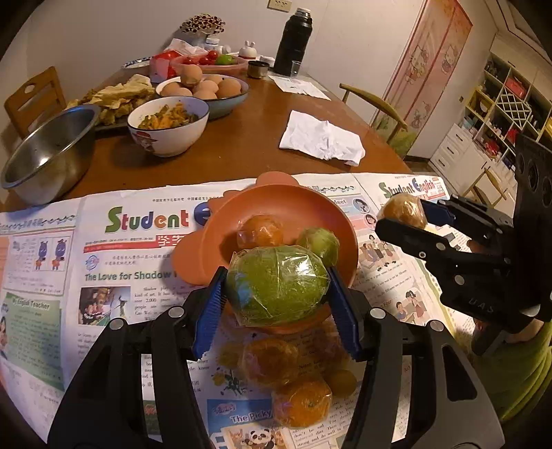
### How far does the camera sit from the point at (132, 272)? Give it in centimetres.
15.3 centimetres.

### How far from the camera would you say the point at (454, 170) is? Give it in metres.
2.069 metres.

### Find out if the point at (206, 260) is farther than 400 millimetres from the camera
No.

